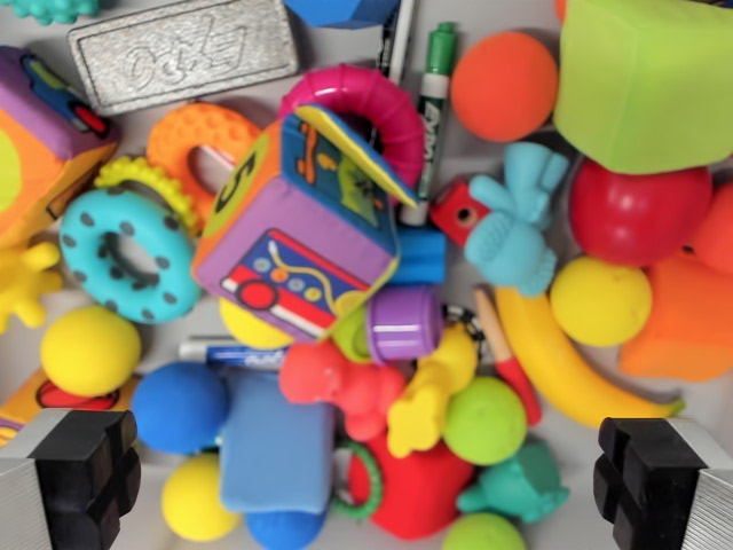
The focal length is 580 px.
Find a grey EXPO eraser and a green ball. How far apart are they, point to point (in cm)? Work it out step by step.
Grey EXPO eraser: pixel (184, 48), depth ≈ 34.2 cm
Green ball: pixel (485, 421), depth ≈ 39.4 cm
Gap across the image ≈ 29.7 cm
Depth gap = 39.4 - 34.2 = 5.2 cm
Distance = √(gap across the image² + depth gap²) = √(29.7² + 5.2²) = 30.2 cm
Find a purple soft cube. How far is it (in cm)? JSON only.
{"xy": [301, 219], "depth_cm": 27.6}
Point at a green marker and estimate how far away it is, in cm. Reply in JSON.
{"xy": [435, 97], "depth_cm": 35.8}
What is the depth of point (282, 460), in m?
0.41
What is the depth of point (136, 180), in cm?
37.9
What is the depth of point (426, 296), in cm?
36.8
